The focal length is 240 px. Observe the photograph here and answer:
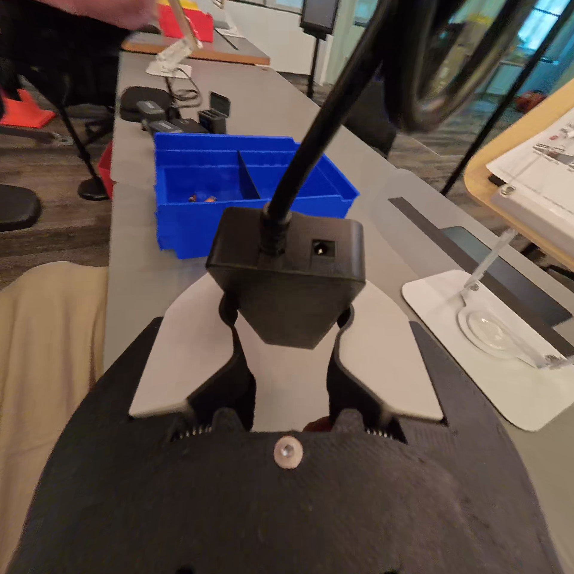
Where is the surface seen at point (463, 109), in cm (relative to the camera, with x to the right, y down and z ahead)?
(322.6, -324.3, 440.1)

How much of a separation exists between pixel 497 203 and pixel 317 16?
1.671 metres

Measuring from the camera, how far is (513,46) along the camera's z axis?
4268 millimetres

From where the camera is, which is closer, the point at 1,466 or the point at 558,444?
the point at 1,466

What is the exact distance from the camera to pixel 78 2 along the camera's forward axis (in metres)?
0.072

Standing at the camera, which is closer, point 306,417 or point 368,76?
point 368,76

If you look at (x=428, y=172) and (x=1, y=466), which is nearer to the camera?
(x=1, y=466)

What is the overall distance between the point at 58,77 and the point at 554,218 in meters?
2.105

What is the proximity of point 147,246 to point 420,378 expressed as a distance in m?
0.410

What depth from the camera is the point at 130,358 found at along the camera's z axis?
0.073m

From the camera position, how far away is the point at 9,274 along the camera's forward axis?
109.4 centimetres

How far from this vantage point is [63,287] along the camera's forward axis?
0.307 meters

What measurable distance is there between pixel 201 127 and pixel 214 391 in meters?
0.784

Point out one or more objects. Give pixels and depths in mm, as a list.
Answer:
- table (388,192): 610 mm
- rigid black plastic hub (285,279): 77 mm

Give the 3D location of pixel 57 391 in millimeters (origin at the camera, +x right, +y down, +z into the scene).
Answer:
(-230, 105, 242)

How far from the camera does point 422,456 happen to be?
49mm

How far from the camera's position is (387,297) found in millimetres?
101

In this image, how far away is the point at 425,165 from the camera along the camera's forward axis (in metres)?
2.612
